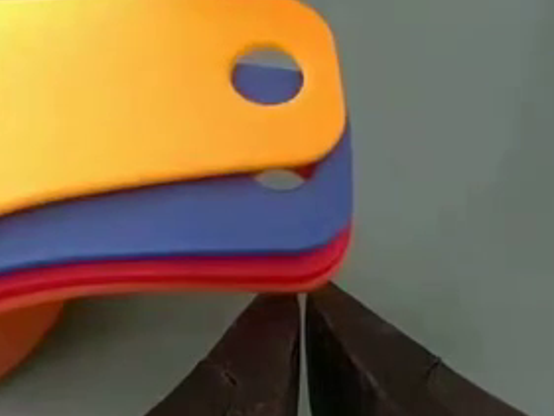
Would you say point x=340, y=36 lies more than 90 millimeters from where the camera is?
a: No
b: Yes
b: Yes
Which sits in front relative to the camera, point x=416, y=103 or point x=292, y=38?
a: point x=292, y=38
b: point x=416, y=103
a: point x=292, y=38
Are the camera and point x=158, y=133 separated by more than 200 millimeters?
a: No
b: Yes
a: No
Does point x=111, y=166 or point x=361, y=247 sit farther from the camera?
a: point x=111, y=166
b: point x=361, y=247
b: point x=361, y=247
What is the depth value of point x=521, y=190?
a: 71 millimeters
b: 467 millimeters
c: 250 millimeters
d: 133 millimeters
d: 133 millimeters
